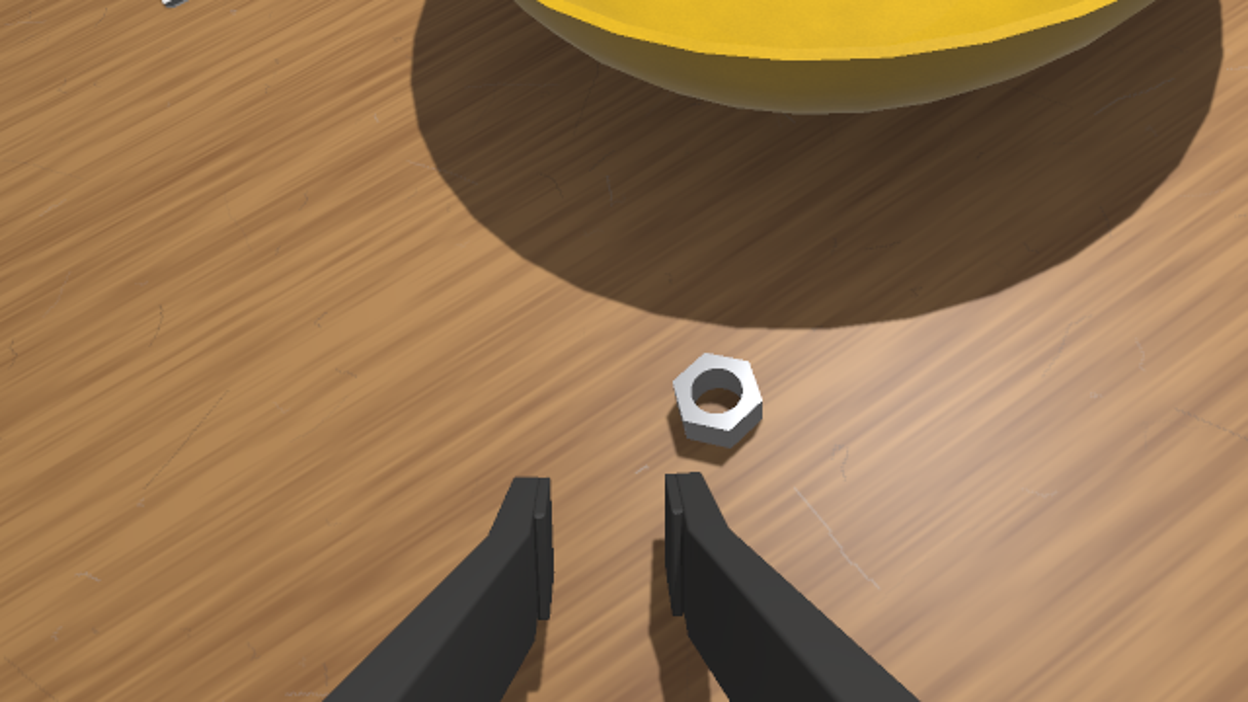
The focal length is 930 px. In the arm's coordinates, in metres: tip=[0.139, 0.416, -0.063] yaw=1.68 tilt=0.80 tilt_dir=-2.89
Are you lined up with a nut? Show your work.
Nut: at (706, 381)
Where the gripper would land, going straight down: (616, 541)
Error right in the picture ~ 0.021 m
Error up in the picture ~ 0.032 m
Picture right, in the arm's axes = (cos(yaw), sin(yaw)) = (cos(1.68), sin(1.68)) = (-0.109, 0.994)
Picture up, in the arm's axes = (-sin(yaw), cos(yaw)) = (-0.994, -0.109)
Move = error right * picture right + error up * picture up = 0.021 * (-0.109, 0.994) + 0.032 * (-0.994, -0.109) = (-0.034, 0.017) m
Target = tip + move = (0.139, 0.416) + (-0.034, 0.017) = (0.105, 0.433) m
Distance to move = sqrt((-0.034)**2 + 0.017**2) = 0.038 m
Lined up (within 0.02 m)? 0.038 >= 0.02, so no
